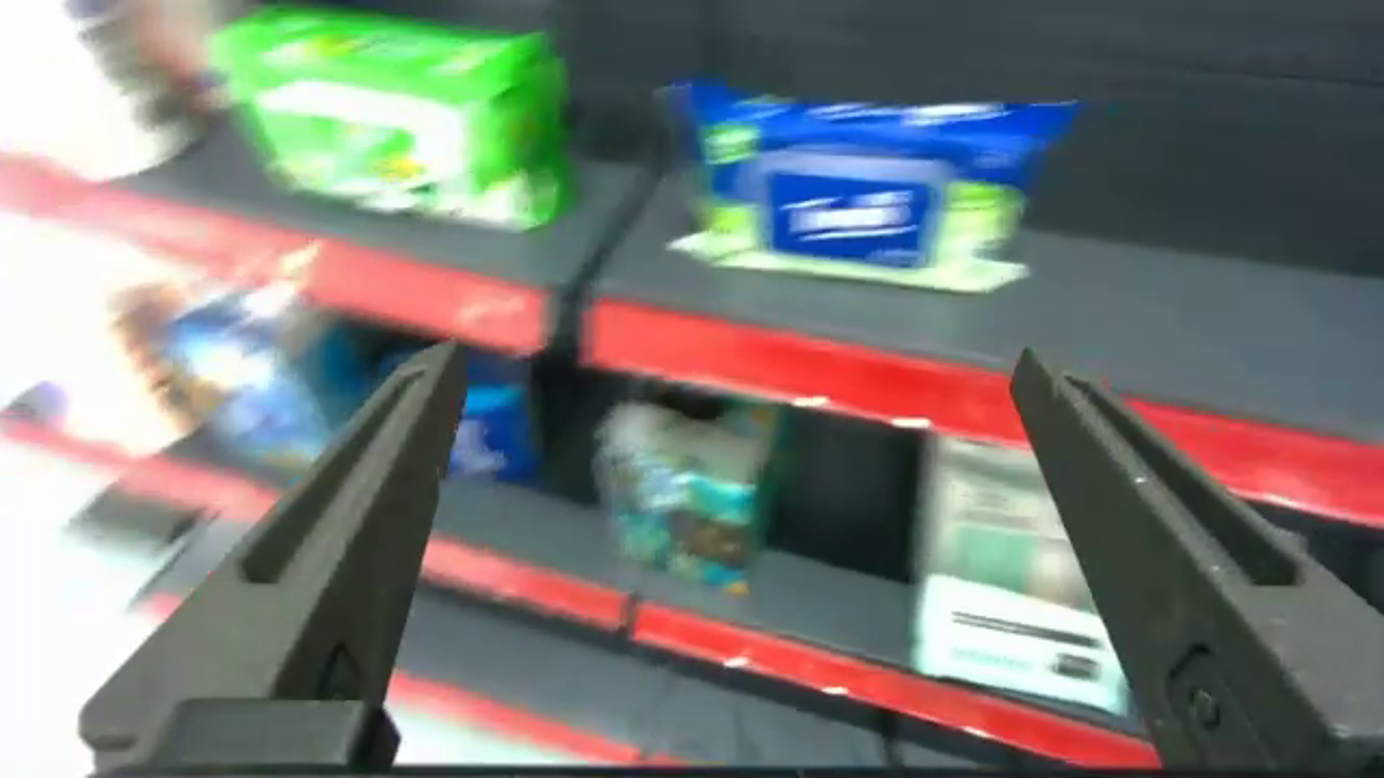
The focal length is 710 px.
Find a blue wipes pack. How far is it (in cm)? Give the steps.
Pixel: (857, 191)
Endpoints: (698, 179), (1022, 197)
Size in pixels = √((1022 − 698)² + (197 − 179)²) = 324 px
True size ≈ 17.8 cm
Distance from the camera = focal length × true size / size in pixels = 710 × 17.8 / 324 = 39.0 cm
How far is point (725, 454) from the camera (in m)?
0.62
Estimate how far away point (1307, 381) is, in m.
0.37
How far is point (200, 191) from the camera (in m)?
0.54
